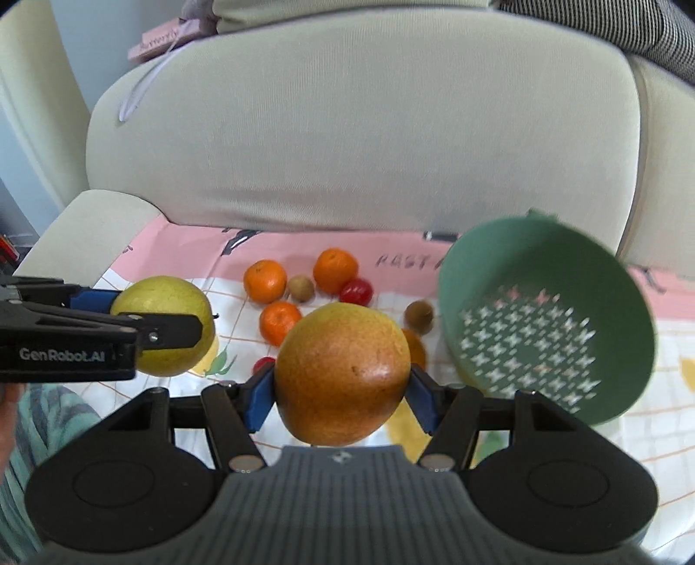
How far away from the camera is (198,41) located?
0.39 m

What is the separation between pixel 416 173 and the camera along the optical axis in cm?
37.1

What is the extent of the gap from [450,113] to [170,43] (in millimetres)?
498

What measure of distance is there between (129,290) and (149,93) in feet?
1.48

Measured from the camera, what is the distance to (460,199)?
0.37 metres

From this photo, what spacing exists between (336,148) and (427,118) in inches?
4.62

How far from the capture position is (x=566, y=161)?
308mm

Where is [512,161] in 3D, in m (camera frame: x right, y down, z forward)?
(0.202, -0.154, 0.330)

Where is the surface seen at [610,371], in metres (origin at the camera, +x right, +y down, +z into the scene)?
(0.239, 0.072, 0.211)

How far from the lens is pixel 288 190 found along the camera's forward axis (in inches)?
16.72

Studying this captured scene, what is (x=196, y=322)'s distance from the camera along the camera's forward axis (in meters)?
0.16

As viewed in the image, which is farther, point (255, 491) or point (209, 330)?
point (209, 330)

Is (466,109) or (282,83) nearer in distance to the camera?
(466,109)

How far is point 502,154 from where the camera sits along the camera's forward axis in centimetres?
33.0

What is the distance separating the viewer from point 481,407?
8.2 cm

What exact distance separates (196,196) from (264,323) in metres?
0.30

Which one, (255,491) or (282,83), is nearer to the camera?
(255,491)

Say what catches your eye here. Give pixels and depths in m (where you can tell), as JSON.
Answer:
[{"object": "green colander", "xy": [547, 321], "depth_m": 0.285}, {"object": "sleeve", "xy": [39, 417]}, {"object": "pear", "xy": [163, 295], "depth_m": 0.160}, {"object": "large orange-red fruit", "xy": [342, 373], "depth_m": 0.107}]
